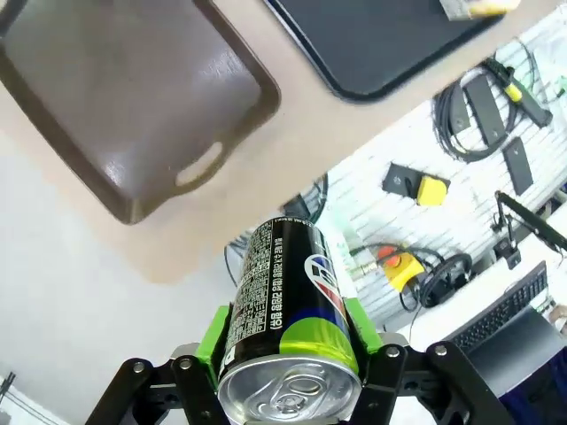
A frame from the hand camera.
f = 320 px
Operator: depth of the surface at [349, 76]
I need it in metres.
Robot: About 0.376 metres.
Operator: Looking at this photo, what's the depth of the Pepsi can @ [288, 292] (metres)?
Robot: It's about 0.119 metres away.
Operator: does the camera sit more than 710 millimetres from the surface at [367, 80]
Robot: no
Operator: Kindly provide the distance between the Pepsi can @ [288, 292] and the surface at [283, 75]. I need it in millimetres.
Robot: 323 millimetres
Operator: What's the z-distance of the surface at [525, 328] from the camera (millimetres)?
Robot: Somewhere near 740 millimetres.
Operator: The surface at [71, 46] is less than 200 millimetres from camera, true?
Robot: no
